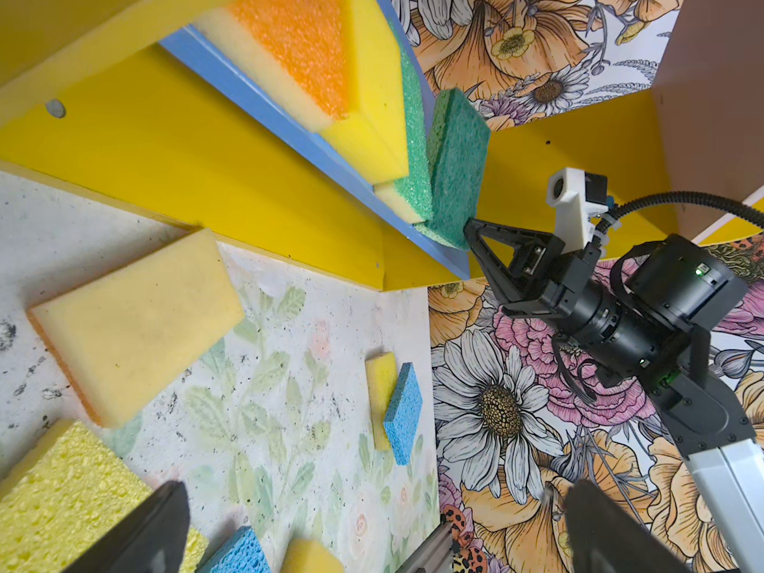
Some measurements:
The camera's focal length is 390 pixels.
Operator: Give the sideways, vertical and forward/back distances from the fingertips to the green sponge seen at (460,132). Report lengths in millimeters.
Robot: right by 75 millimeters, up by 47 millimeters, forward by 295 millimeters
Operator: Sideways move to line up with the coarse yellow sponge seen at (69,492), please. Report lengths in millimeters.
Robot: left by 148 millimeters
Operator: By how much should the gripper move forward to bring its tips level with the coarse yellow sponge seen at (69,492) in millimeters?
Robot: 66 millimeters
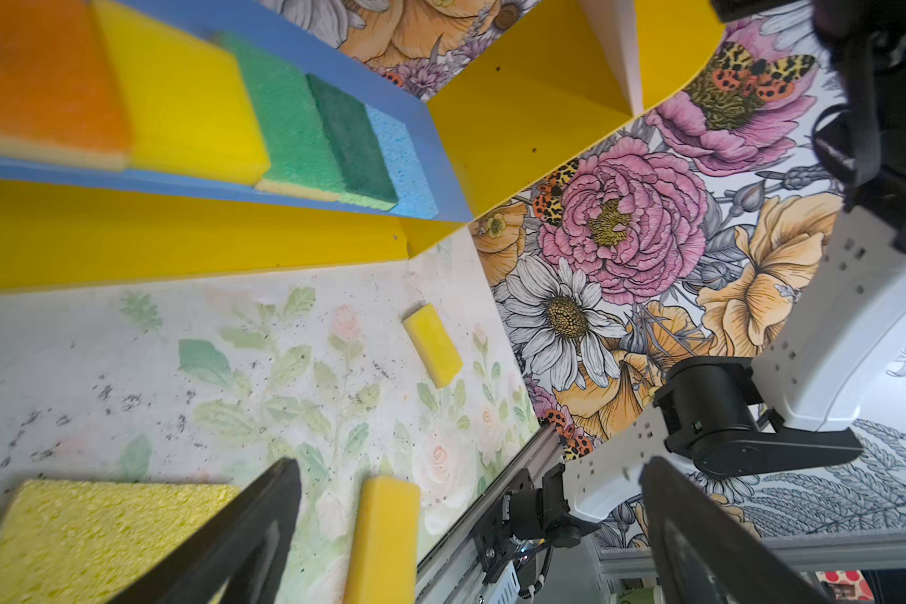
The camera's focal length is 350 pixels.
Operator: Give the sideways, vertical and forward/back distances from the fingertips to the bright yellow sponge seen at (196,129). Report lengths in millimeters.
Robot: left by 156 millimeters, up by 69 millimeters, forward by 156 millimeters
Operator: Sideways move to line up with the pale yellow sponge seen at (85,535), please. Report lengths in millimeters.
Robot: left by 233 millimeters
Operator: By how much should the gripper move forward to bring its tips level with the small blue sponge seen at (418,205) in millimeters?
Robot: 333 millimeters
